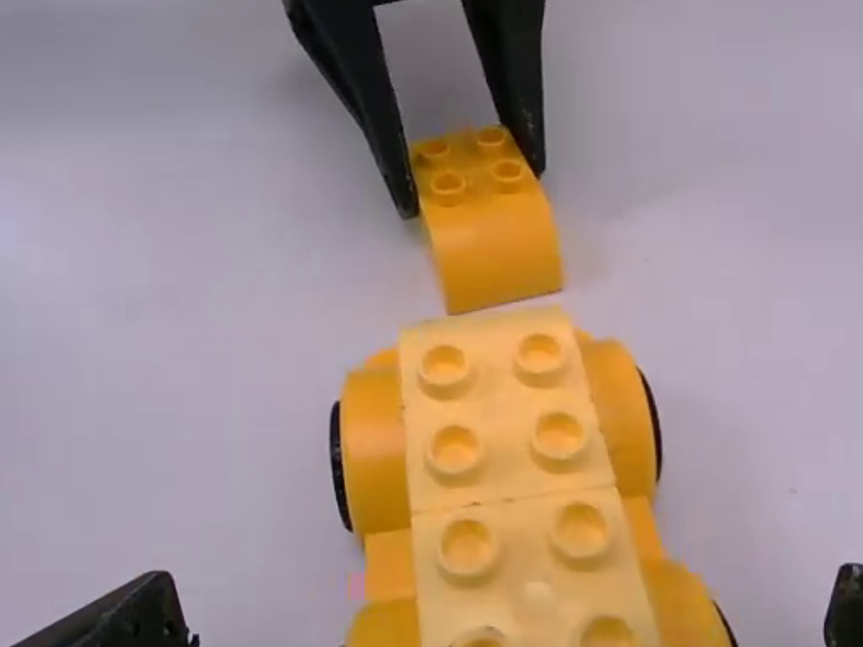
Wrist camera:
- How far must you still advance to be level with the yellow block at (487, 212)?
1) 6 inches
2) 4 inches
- 2
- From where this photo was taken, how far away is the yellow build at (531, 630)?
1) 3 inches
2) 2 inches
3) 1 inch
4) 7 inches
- 1
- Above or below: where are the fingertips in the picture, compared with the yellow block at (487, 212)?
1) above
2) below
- 2
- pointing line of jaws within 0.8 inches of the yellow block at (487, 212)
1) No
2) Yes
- 1
